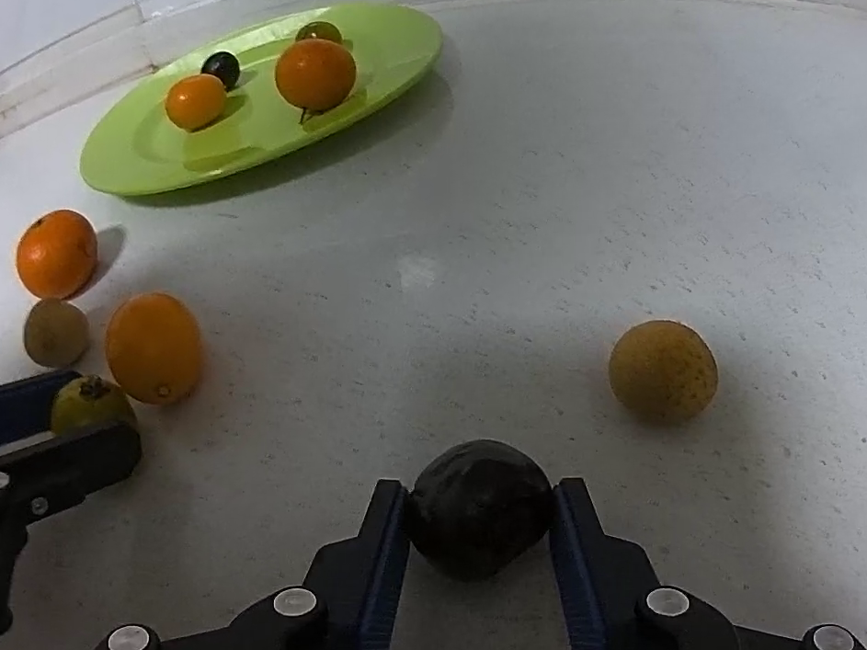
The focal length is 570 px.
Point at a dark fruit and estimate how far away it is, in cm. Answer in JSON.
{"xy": [483, 500], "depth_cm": 10.7}
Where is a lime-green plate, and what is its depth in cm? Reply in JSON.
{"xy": [136, 152], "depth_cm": 25.8}
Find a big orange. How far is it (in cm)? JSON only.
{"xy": [59, 244], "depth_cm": 18.5}
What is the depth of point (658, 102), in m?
0.249
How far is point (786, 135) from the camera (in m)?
0.227
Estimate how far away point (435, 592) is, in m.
0.121
